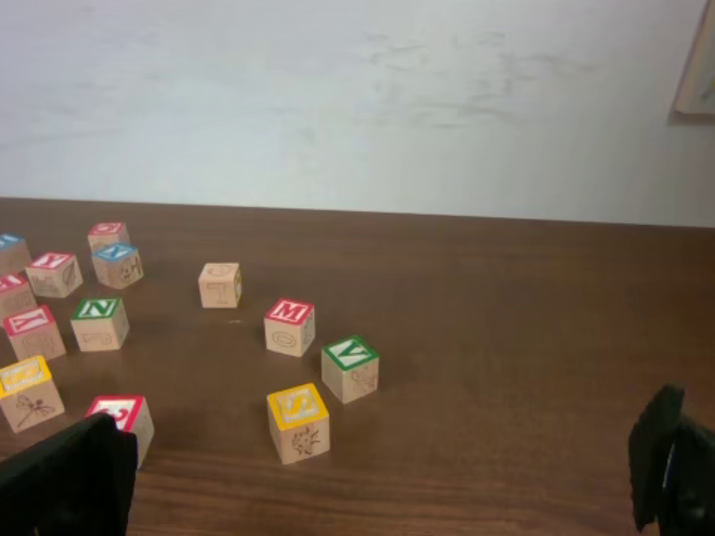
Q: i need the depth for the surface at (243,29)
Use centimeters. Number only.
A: 52.7
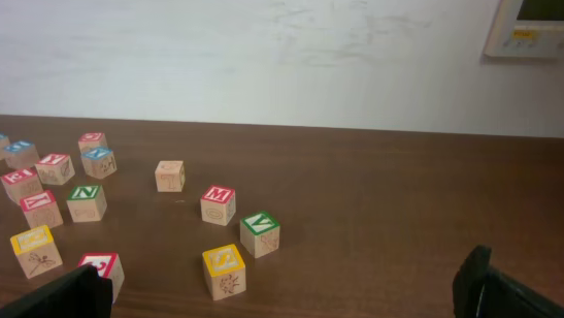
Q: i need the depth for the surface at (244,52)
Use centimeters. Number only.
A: 56.4
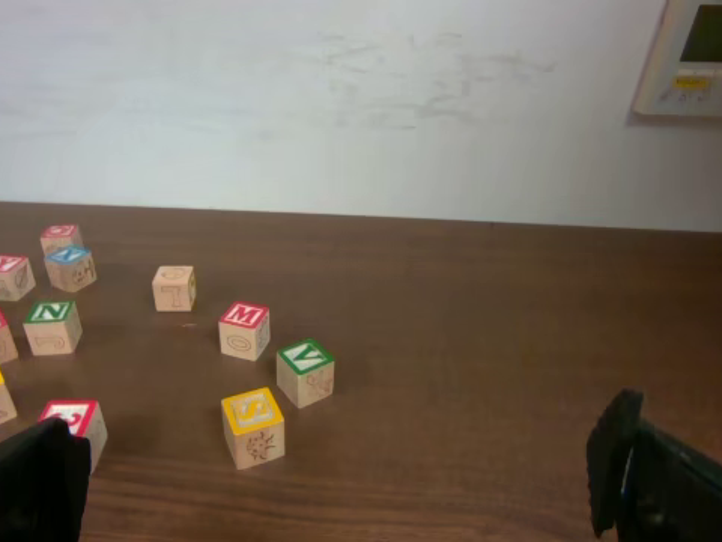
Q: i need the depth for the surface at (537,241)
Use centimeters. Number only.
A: 59.9
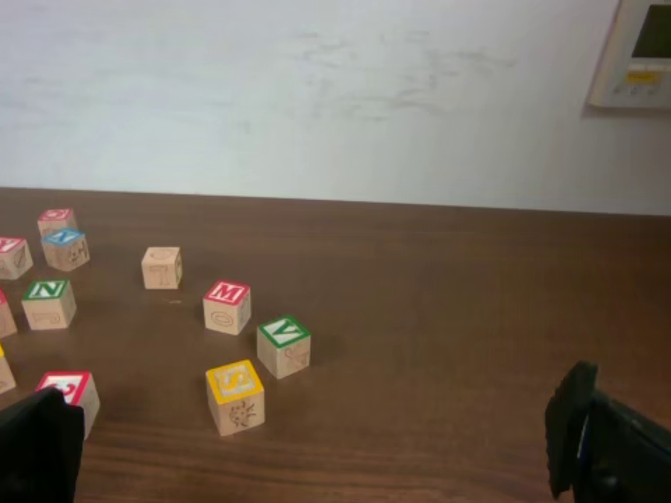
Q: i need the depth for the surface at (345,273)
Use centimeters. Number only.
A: 47.0
